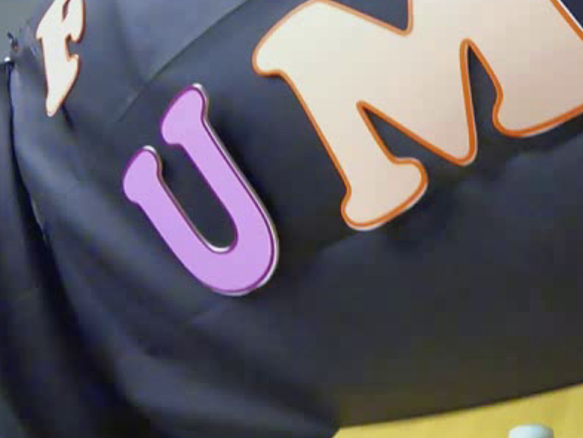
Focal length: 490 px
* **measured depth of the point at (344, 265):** 59.4 cm
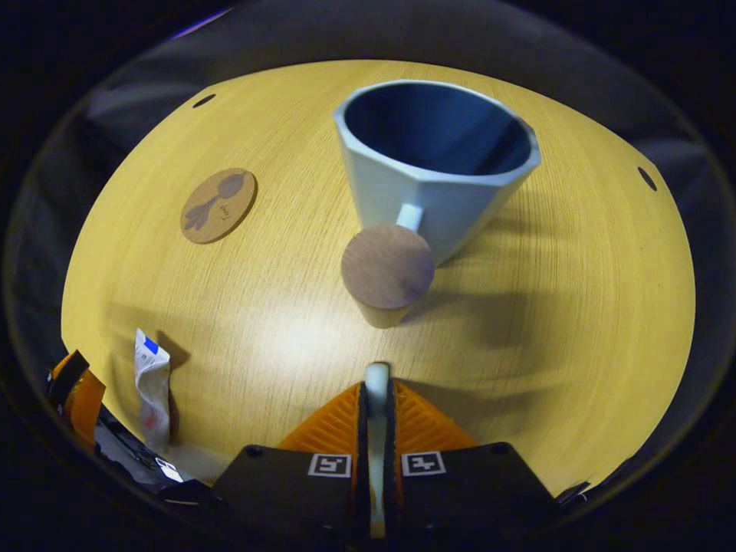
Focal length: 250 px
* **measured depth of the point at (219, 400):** 13.5 cm
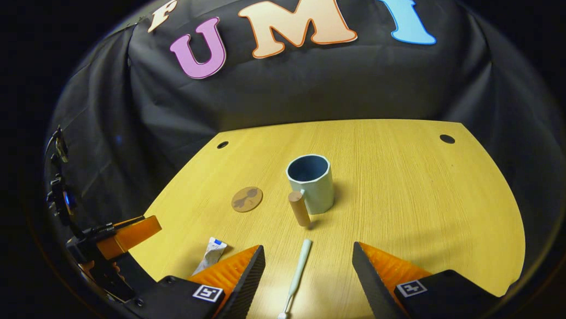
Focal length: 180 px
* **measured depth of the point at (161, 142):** 84.5 cm
